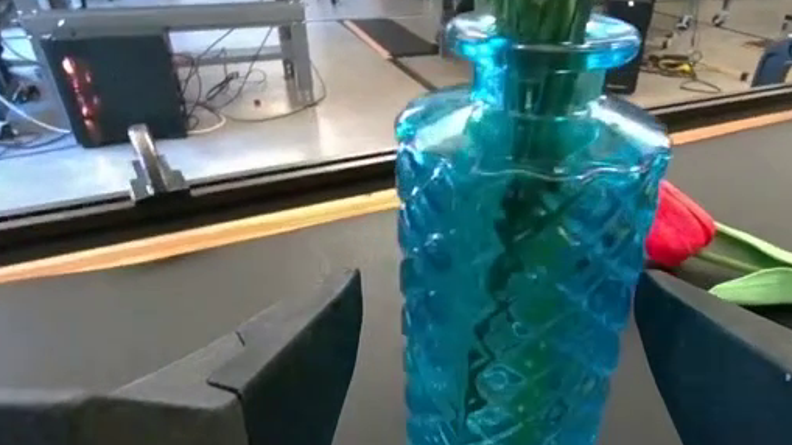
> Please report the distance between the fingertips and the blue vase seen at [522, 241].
21 millimeters
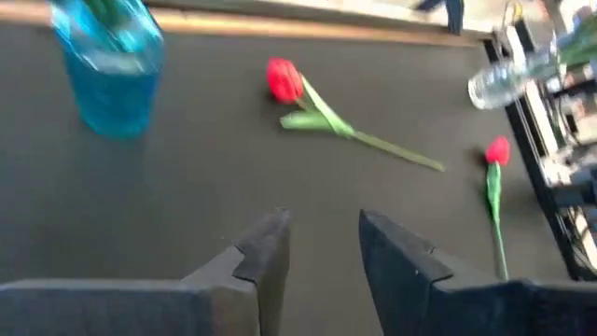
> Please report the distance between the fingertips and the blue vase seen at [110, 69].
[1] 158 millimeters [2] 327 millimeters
[1]
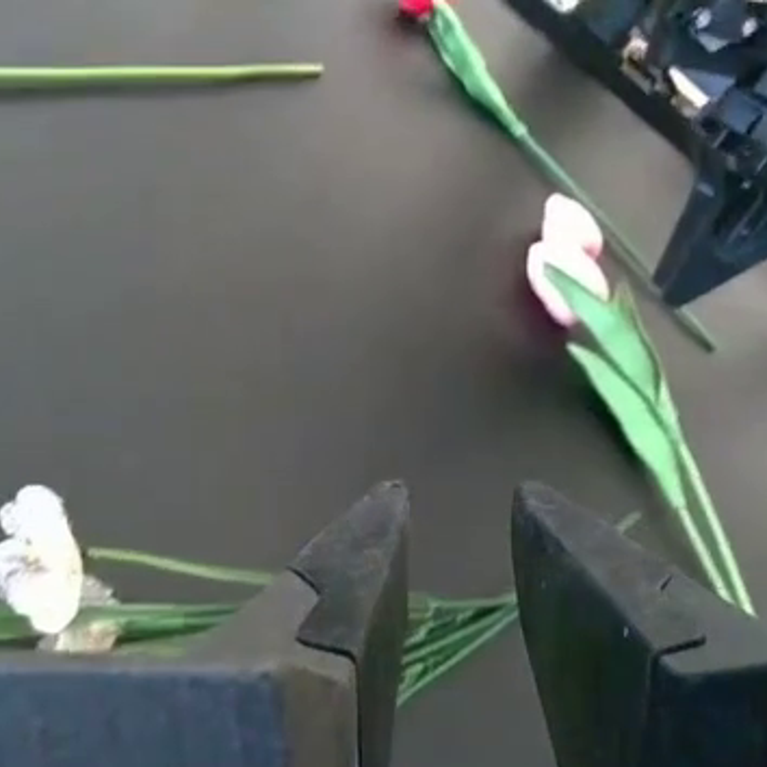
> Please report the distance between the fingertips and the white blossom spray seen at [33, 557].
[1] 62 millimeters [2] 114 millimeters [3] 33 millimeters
[2]
